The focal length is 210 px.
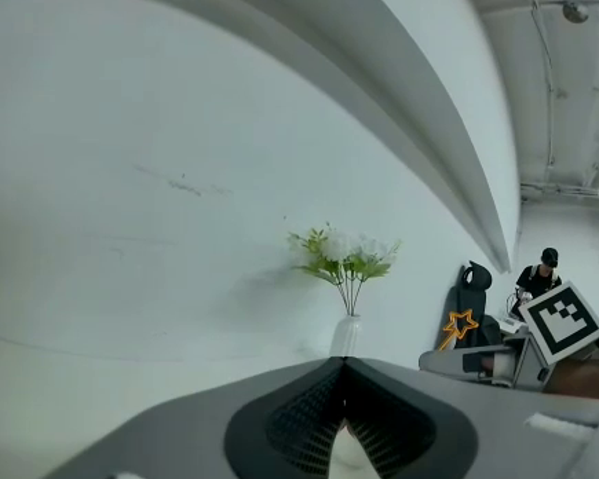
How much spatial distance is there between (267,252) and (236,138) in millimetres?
204

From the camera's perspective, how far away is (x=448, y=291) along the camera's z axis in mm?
929

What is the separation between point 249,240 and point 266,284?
0.292 feet

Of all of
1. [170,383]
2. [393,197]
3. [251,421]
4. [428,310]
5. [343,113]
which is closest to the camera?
[251,421]

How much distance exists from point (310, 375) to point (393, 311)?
658 millimetres

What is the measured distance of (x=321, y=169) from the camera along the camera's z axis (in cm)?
42.3

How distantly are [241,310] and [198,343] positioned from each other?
0.311ft

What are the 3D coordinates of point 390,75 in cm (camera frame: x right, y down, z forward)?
(21.1, -43.1, 42.6)

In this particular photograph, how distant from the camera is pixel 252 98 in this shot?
33.3 cm

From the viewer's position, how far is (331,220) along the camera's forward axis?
1.479 feet

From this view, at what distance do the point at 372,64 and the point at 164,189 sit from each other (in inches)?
20.90

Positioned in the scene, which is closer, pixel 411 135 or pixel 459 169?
pixel 411 135

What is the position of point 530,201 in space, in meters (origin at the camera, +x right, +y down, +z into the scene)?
(4.476, -0.878, 2.552)

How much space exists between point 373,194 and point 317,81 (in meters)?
0.300

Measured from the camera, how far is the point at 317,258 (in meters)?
0.300

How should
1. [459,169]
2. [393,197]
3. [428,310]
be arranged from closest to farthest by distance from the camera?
1. [393,197]
2. [459,169]
3. [428,310]

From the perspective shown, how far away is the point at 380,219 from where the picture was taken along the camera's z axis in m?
0.540

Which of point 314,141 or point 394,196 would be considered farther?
point 394,196

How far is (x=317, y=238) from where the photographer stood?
0.297 meters

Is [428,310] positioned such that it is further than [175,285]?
Yes

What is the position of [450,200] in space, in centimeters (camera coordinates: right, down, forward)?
(70.1, -20.0, 80.9)

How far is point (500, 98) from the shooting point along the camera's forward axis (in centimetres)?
95.5

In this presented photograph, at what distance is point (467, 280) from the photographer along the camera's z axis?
3.246 ft
